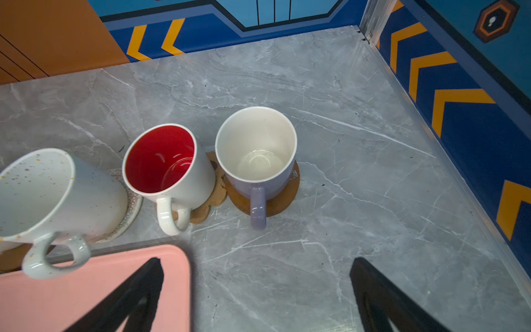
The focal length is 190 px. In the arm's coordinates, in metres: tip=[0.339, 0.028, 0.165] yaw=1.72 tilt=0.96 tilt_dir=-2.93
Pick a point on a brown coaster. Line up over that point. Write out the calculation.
Brown coaster: at (277, 204)
Spot straight below the gripper: (267, 266)
Offset right in the picture ≈ 0.015 m
Offset up in the picture ≈ 0.071 m
Picture right, in the arm's axes = (cos(yaw), sin(yaw)) = (cos(1.72), sin(1.72)) = (-0.149, 0.989)
Picture up, in the arm's axes = (-sin(yaw), cos(yaw)) = (-0.989, -0.149)
Move = offset right × picture right + offset up × picture up = 0.015 × (-0.149, 0.989) + 0.071 × (-0.989, -0.149) = (-0.072, 0.004) m
Goal = tip + move = (0.339, 0.028) + (-0.072, 0.004) = (0.267, 0.032) m
Distance to move = √((-0.072)² + 0.004²) = 0.072 m
Lined up before the move (within 0.02 m)? 0.072 ≥ 0.02, so no
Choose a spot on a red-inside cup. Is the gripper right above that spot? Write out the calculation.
Red-inside cup: at (159, 157)
Spot straight below the gripper: (267, 266)
Offset right in the picture ≈ -0.145 m
Offset up in the picture ≈ 0.126 m
Picture right, in the arm's axes = (cos(yaw), sin(yaw)) = (cos(1.72), sin(1.72)) = (-0.149, 0.989)
Picture up, in the arm's axes = (-sin(yaw), cos(yaw)) = (-0.989, -0.149)
Move = offset right × picture right + offset up × picture up = -0.145 × (-0.149, 0.989) + 0.126 × (-0.989, -0.149) = (-0.103, -0.162) m
Goal = tip + move = (0.339, 0.028) + (-0.103, -0.162) = (0.236, -0.134) m
Distance to move = √((-0.103)² + (-0.162)²) = 0.192 m
Lined up (within 0.02 m)? 0.192 ≥ 0.02, so no
